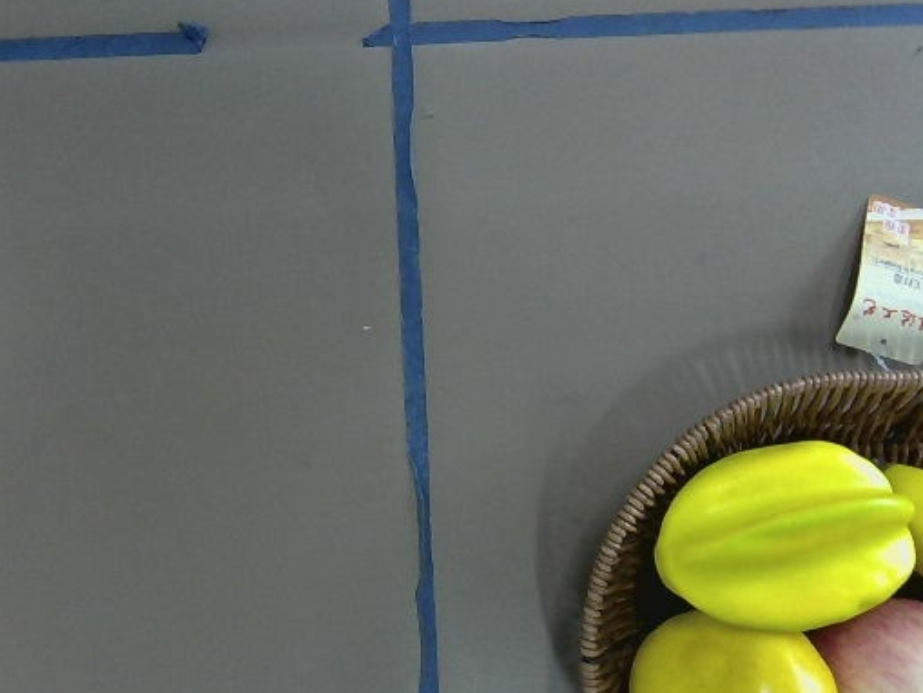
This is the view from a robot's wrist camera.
**Sweeping sideways from the photo's centre, which direction gets you to the starfruit at pixel (784, 537) before you hit the edge, left or right? Answer in JSON.**
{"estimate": "right"}

**If you swept your gaze across the photo from one side edge to the other, which edge, left or right, should you start from to reach the starfruit at pixel (784, 537) as late as possible? Answer in JSON.**
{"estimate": "left"}

